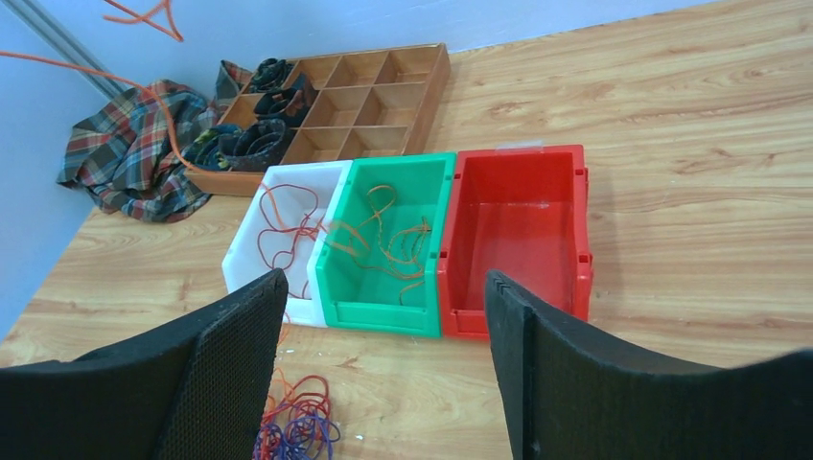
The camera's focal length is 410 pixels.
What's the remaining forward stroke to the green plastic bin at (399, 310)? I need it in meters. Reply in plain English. The approach-axis offset between the TCP and the green plastic bin at (399, 310) is 0.108 m.
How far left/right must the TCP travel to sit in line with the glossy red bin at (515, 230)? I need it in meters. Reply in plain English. In the left-right direction, the glossy red bin at (515, 230) is displaced from the claw by 0.125 m to the right.
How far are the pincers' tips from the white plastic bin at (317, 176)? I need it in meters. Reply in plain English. The white plastic bin at (317, 176) lies roughly 0.367 m from the fingertips.
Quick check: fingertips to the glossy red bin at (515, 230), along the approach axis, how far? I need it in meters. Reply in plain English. Measured along the approach axis, the fingertips are short of the glossy red bin at (515, 230) by 0.201 m.
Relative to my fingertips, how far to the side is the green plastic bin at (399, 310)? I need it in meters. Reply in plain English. The left/right gap between the gripper fingers and the green plastic bin at (399, 310) measures 0.002 m to the right.
